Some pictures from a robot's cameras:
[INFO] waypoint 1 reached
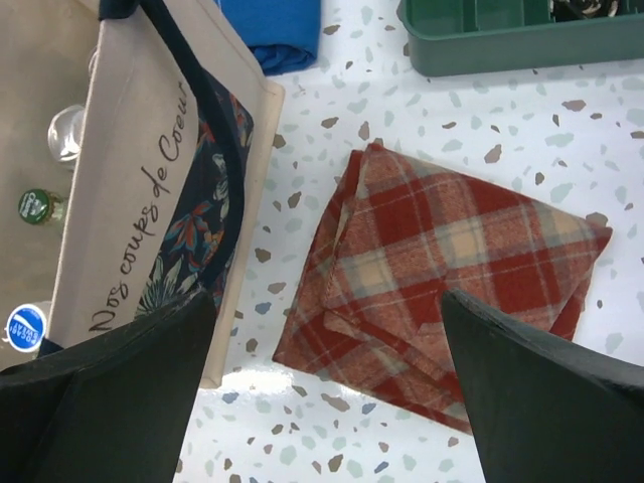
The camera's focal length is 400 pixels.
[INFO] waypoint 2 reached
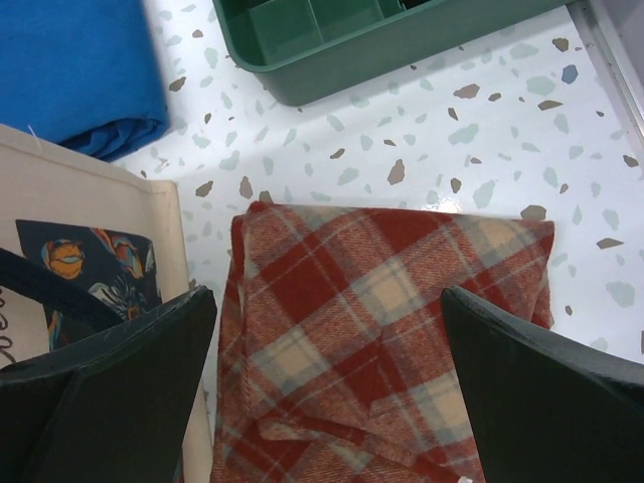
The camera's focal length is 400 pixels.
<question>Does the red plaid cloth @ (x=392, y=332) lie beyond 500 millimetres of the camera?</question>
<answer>No.</answer>
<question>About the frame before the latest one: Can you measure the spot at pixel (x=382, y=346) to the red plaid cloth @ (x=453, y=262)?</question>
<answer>105 millimetres.</answer>
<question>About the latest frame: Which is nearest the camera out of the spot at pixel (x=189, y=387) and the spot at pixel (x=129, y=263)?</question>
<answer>The spot at pixel (x=189, y=387).</answer>
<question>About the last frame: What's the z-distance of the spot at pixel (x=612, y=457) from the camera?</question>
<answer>62 millimetres.</answer>
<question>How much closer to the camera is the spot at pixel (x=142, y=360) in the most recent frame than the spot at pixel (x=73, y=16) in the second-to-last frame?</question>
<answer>226 millimetres.</answer>
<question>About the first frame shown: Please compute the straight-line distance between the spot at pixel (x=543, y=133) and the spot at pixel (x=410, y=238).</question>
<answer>174 millimetres.</answer>
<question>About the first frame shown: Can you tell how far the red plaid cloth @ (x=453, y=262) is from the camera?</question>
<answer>364 millimetres.</answer>
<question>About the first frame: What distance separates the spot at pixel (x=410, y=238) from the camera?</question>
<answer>371 millimetres.</answer>
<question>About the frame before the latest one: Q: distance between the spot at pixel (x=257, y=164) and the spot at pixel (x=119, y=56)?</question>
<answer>233 millimetres.</answer>
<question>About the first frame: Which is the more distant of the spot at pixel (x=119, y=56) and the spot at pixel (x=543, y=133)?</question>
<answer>The spot at pixel (x=543, y=133).</answer>
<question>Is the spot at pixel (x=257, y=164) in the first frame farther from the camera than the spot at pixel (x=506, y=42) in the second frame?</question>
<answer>Yes.</answer>
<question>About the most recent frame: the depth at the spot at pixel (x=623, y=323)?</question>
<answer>298 millimetres.</answer>
